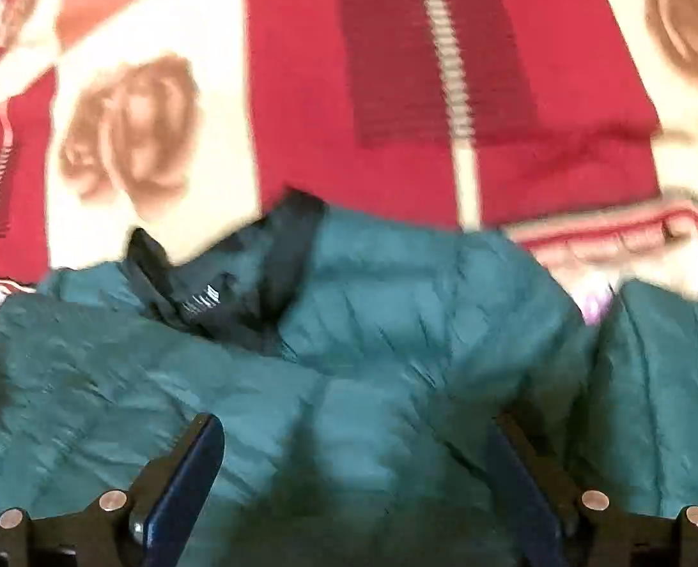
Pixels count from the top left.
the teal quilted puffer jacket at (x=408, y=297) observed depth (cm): 22
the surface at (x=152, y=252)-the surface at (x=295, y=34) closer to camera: surface at (x=295, y=34)
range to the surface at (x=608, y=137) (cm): 20
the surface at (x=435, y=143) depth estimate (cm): 24
